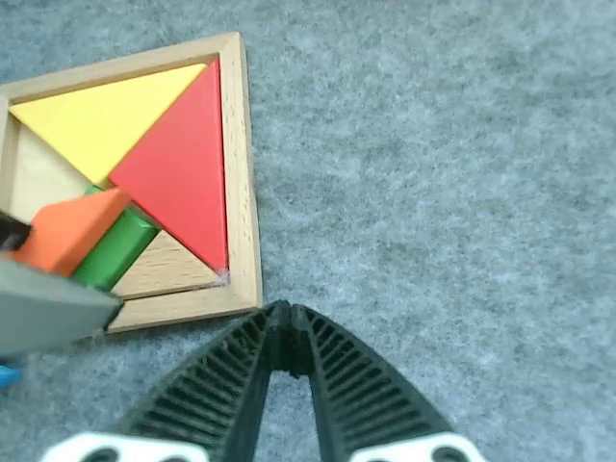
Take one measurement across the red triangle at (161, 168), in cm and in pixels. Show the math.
Physical span ≈ 4.4 cm
Endpoints: (112, 171), (222, 166)
Apparent span = √((222 − 112)² + (171 − 166)²) = 110 px
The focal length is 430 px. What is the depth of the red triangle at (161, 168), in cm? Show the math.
Depth = focal length × physical span / apparent span = 430 × 4.4 / 110 = 17.2 cm
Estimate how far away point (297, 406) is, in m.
0.139
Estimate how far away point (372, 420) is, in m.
0.084
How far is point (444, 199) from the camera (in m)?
0.152
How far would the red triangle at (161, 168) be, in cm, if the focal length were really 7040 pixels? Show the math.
Depth = focal length × physical span / apparent span = 7040 × 4.4 / 110 = 281.6 cm
